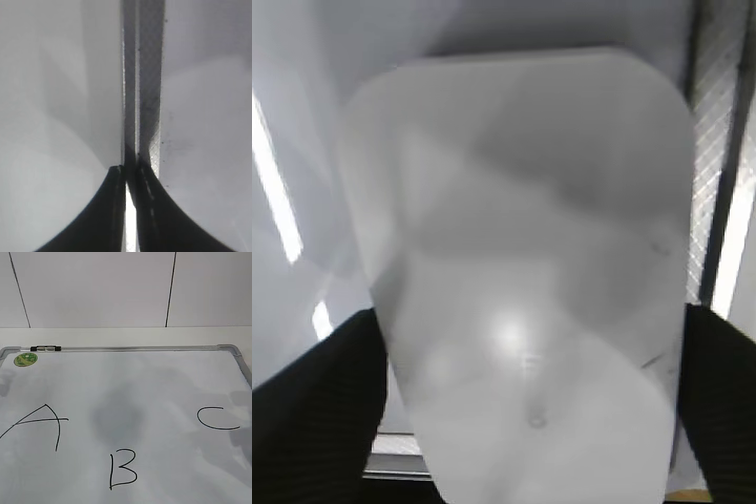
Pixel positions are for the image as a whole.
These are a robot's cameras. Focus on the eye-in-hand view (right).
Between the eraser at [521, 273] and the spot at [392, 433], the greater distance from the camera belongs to the spot at [392, 433].
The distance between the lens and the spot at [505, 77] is 8.1 cm.
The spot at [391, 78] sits 8.4 cm from the camera.
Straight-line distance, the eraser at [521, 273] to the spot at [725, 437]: 4.7 cm.
